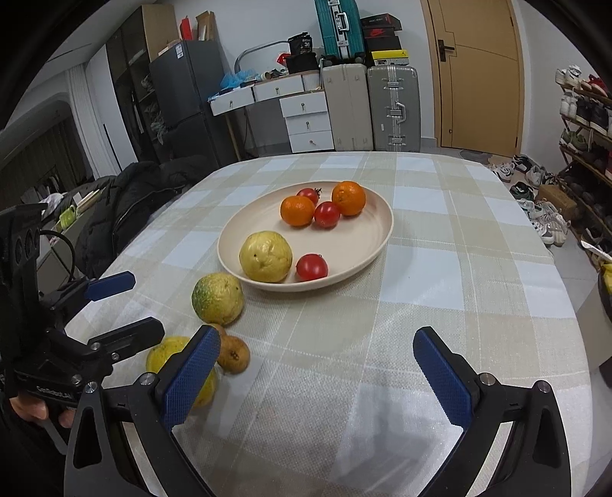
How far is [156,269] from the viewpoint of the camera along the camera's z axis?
282mm

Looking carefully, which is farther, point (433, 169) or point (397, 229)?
point (433, 169)

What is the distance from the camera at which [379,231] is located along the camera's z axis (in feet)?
0.810

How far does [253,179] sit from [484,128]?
238.7 centimetres

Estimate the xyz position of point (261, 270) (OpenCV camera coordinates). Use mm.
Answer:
(-46, 5, 189)

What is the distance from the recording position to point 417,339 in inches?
4.17

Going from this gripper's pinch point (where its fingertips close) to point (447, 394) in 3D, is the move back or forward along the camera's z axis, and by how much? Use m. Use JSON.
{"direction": "back", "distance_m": 0.060}

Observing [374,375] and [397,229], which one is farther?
[397,229]

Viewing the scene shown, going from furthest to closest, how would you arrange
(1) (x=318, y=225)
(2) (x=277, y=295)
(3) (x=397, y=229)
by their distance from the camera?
(1) (x=318, y=225), (3) (x=397, y=229), (2) (x=277, y=295)

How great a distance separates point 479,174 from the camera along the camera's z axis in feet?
1.143

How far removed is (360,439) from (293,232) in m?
0.227

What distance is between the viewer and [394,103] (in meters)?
1.286

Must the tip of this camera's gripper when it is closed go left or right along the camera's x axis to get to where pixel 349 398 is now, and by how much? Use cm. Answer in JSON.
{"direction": "right", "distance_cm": 2.0}

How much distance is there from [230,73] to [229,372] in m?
2.624

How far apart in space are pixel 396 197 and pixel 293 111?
1.652 metres

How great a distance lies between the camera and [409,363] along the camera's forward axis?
0.145m

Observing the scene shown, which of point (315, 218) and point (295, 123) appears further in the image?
point (295, 123)

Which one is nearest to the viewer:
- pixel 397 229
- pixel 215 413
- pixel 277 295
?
pixel 215 413

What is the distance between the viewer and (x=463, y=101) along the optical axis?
57.42 inches

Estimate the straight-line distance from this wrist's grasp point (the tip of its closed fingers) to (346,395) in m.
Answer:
0.054

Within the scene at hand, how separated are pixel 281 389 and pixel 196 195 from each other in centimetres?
47.3

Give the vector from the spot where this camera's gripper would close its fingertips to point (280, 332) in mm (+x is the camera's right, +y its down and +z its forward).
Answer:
(-30, 19, 54)

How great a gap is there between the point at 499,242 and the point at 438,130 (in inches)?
87.29

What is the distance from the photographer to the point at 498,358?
127 mm

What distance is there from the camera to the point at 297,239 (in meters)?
0.268

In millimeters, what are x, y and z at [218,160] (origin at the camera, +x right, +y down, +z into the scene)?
(-955, -1012, 1970)

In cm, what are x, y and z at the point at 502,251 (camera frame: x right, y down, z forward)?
(20.8, -1.5, 20.3)
